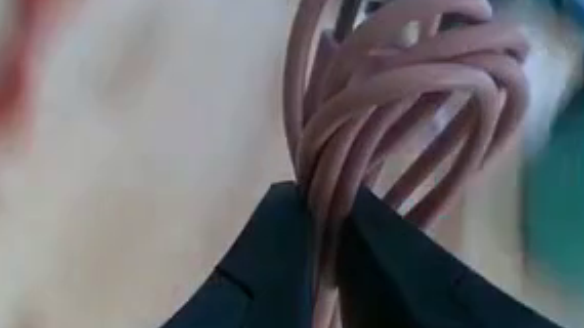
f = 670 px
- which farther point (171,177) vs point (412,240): point (171,177)
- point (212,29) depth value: 46.0 cm
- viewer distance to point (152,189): 39.7 cm
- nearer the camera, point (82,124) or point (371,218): point (371,218)
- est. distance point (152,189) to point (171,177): 1.5 cm
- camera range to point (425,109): 9.8 cm
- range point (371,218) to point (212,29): 38.8 cm
